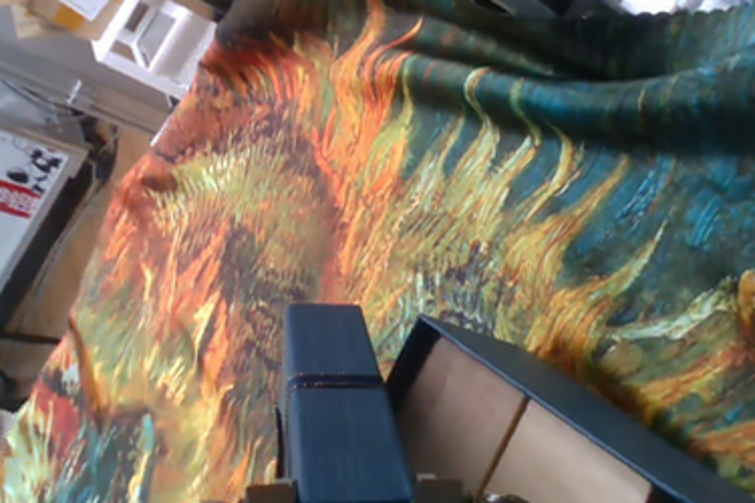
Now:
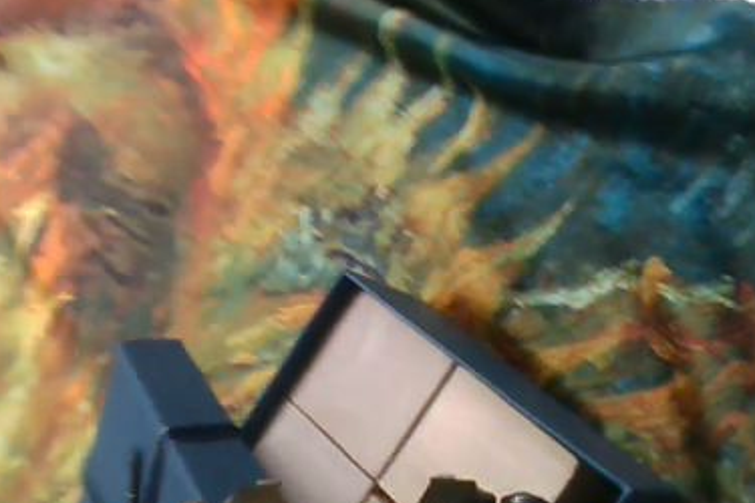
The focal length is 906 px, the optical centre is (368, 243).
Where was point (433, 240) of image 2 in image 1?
[531, 286]
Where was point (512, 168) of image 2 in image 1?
[601, 202]
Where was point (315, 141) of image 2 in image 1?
[423, 209]
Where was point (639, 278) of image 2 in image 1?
[736, 296]
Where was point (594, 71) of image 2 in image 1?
[652, 86]
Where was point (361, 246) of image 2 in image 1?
[469, 303]
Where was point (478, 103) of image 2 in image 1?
[564, 145]
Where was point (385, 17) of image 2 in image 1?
[468, 78]
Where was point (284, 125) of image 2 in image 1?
[397, 199]
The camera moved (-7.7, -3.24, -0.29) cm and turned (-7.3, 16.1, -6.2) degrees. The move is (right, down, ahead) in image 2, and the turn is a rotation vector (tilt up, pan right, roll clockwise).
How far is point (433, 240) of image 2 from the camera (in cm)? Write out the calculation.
Match in image 1: (531, 286)
Lens distortion: small
Without the rotation = (531, 286) rotated by (7.3, -16.1, 6.2) degrees = (275, 173)
Shift in x = 275 − 433 = -158 px
Pixels from centre = 275 − 368 = -93 px
Depth = (focal length × move right − pixels from centre × move ahead) / shift = (906 × (-7.7) − (-93) × (-0.29)) / (-158) = (-6976.2 − 26.97) / (-158) = -7003.17 / (-158) = 44.3 cm
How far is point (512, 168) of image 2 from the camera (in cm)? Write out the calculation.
Match in image 1: (601, 202)
Lens distortion: small
Without the rotation = (601, 202) rotated by (7.3, -16.1, 6.2) degrees = (352, 99)
Shift in x = 352 − 512 = -160 px
Pixels from centre = 352 − 368 = -16 px
Depth = (focal length × move right − pixels from centre × move ahead) / shift = (906 × (-7.7) − (-16) × (-0.29)) / (-160) = (-6976.2 − 4.64) / (-160) = -6980.84 / (-160) = 43.6 cm
